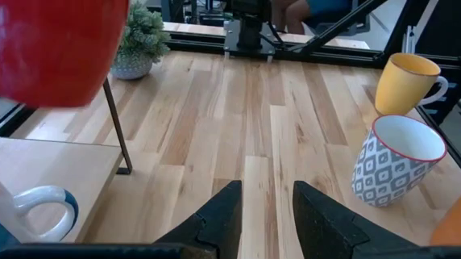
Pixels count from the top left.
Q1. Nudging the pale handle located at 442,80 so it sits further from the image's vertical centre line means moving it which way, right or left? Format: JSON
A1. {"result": "right"}

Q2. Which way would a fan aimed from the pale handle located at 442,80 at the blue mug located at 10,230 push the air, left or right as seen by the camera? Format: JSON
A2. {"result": "left"}

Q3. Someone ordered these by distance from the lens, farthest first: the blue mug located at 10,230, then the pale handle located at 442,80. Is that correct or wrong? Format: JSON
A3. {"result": "wrong"}

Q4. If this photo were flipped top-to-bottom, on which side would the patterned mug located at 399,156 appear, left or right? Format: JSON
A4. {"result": "right"}

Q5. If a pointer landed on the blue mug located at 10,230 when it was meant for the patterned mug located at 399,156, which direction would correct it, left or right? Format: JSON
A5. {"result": "right"}

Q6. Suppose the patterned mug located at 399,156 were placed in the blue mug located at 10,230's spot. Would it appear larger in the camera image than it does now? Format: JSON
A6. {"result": "yes"}

